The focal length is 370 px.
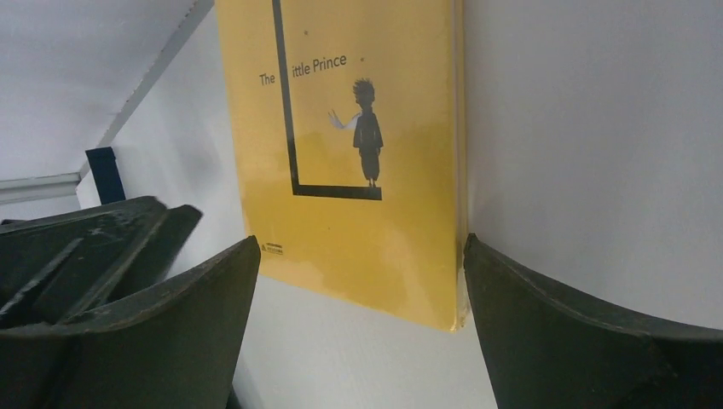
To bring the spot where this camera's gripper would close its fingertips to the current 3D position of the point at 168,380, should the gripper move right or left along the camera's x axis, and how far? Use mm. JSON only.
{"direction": "left", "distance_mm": 41}

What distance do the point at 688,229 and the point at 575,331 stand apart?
2.74 inches

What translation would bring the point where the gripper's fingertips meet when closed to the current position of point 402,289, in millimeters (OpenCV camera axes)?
(19, 21, 16)

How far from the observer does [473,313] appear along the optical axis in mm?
135

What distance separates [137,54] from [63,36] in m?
0.051

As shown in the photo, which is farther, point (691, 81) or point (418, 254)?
point (418, 254)

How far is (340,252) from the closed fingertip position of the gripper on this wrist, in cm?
3.7

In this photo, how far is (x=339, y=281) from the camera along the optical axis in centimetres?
18.9

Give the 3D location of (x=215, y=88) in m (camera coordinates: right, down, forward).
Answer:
(-0.106, -0.082, 0.259)

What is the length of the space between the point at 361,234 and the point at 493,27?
10.1 cm

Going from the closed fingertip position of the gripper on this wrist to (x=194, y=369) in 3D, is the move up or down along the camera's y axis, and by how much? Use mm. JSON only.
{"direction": "down", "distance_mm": 25}

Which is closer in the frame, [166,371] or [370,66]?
[166,371]

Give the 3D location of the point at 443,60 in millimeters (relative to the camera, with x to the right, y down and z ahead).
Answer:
(29, -53, 135)

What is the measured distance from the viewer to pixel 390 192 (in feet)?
0.522

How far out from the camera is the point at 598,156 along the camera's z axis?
0.120m

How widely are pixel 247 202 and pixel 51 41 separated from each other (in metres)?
0.200

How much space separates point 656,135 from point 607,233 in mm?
34

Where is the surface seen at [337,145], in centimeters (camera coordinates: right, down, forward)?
(-1.3, -2.8, 17.3)

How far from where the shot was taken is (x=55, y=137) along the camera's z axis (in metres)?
0.418

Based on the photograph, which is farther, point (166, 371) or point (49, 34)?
point (49, 34)

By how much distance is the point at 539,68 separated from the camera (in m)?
0.127

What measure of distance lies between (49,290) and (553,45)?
0.765ft

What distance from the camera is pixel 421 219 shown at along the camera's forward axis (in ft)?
0.499

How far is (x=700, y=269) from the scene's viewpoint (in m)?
0.108

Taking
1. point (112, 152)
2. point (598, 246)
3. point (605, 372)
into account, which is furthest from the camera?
point (112, 152)

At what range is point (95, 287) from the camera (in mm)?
172

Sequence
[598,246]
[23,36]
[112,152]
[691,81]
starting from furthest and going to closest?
[112,152], [23,36], [598,246], [691,81]
